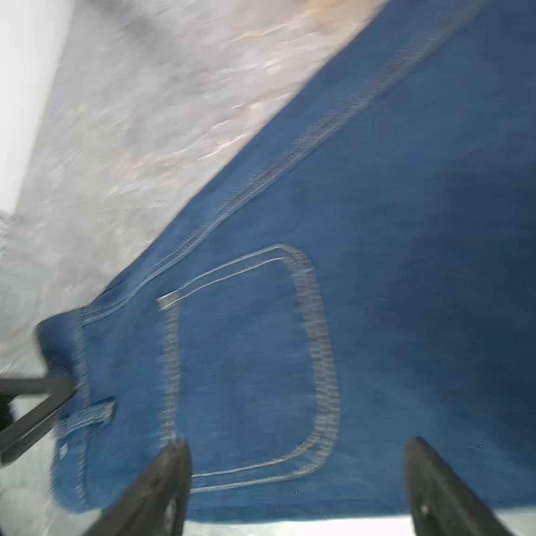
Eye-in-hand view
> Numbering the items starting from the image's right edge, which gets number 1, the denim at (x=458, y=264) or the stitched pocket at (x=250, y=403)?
the denim
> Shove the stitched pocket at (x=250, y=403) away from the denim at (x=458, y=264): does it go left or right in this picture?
left
